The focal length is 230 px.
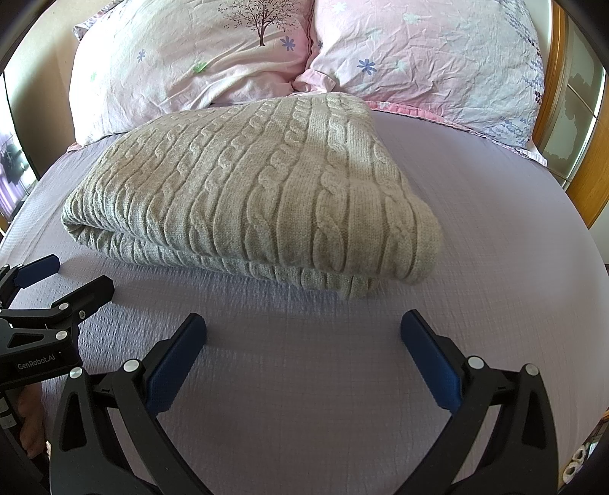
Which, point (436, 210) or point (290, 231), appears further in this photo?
point (436, 210)

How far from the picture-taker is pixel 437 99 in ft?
0.810

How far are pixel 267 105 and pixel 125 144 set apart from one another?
0.117 meters

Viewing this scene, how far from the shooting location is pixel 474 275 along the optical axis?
0.403 feet

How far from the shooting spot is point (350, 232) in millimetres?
75

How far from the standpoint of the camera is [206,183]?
9.0 centimetres

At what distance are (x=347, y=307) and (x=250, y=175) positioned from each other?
0.253 feet

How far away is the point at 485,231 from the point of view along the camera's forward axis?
14.7cm

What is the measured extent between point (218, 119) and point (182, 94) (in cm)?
21.8

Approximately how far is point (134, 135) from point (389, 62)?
0.991ft

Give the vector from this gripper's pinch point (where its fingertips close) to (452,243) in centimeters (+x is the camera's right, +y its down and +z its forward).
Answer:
(10.1, -4.0, 0.9)

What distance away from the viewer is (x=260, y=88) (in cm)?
26.0

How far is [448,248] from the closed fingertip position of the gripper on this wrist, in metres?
0.102

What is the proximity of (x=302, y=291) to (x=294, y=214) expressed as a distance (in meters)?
0.055

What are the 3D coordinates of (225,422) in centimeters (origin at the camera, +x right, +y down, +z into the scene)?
(-3.5, 7.5, 7.6)

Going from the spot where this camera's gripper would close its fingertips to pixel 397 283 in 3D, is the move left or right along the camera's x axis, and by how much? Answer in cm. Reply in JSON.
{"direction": "right", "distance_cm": 5.0}

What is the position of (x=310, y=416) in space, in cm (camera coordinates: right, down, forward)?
(0.2, 7.1, 8.0)

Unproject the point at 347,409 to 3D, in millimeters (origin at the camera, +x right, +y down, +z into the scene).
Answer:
(18, 69, 81)

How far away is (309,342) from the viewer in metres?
0.102

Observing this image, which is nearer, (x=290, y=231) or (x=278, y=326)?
(x=290, y=231)

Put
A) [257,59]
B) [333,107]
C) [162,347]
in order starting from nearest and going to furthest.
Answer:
[162,347] → [333,107] → [257,59]

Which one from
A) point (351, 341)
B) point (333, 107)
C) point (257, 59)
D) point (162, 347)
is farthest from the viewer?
point (257, 59)

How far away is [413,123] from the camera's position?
0.270 meters

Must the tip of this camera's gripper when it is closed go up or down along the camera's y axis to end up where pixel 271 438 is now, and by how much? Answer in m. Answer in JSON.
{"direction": "down", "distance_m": 0.043}

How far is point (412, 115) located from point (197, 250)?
0.350 meters

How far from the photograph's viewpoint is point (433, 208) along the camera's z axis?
0.521ft
